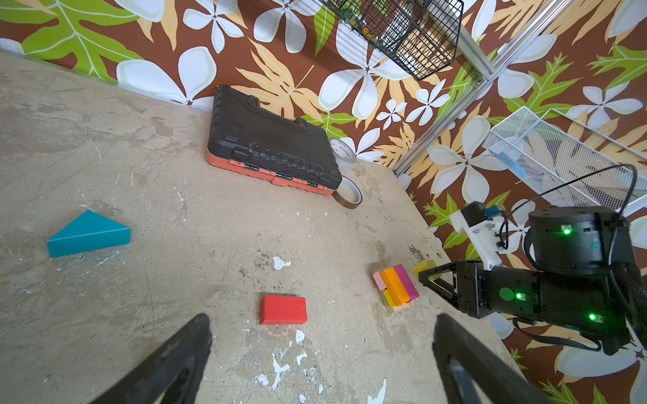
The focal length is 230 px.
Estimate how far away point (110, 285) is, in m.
0.229
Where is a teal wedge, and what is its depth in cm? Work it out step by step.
Position in the image: (87, 234)
Endpoints: (83, 213), (91, 250)
Span in pixels = √((91 - 83)² + (250 - 213)²) = 38 px
Actual span ≈ 3.7 cm
Distance from the camera = focal length × actual span / span in pixels = 230 × 3.7 / 38 = 22.4 cm
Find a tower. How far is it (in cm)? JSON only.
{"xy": [396, 289], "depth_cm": 39.2}
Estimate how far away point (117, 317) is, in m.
0.217
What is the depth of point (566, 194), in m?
0.513
